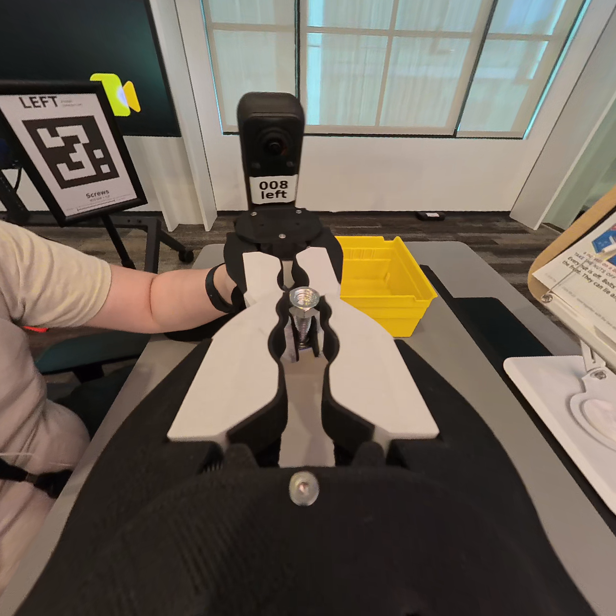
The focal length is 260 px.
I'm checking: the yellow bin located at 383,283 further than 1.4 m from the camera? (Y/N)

N

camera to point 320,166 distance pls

~2.607 m

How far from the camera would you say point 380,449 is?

~0.060 m

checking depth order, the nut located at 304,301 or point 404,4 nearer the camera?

the nut located at 304,301

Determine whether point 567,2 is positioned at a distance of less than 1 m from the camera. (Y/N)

N

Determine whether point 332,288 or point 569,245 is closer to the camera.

point 332,288

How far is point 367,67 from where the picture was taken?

~2.220 m

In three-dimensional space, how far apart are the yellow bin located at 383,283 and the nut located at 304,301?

~0.491 m

